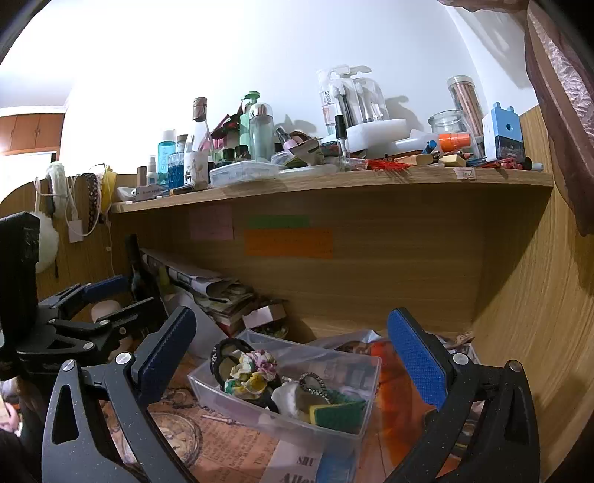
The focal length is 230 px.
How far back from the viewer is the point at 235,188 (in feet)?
0.848

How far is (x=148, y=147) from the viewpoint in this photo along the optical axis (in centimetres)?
63.4

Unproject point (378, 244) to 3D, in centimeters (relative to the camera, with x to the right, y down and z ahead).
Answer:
(16.6, -0.4, 41.9)

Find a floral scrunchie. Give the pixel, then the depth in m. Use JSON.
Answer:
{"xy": [253, 372], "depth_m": 0.290}

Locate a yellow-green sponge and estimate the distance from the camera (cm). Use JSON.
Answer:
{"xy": [336, 411], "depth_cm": 22.7}

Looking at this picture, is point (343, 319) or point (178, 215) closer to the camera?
point (343, 319)

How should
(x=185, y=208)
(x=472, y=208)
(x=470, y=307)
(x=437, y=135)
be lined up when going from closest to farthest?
(x=437, y=135), (x=472, y=208), (x=470, y=307), (x=185, y=208)

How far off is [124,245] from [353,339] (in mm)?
586

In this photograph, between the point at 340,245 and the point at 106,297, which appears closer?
the point at 106,297

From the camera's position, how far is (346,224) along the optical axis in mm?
435

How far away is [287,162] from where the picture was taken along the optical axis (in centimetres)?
25.4

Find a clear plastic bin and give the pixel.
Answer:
(260, 407)

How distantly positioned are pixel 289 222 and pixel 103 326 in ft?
1.334

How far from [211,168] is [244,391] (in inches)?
13.36

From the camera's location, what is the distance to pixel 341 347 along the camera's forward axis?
1.499ft

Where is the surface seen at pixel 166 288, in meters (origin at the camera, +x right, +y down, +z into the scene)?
(-0.277, 0.093, 0.450)

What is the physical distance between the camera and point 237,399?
247mm

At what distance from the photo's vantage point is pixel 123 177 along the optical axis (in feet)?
1.424

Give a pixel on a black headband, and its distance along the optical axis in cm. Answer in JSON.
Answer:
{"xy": [223, 353], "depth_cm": 32.2}

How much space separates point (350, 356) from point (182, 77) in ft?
2.862

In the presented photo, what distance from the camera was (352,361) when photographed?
339mm
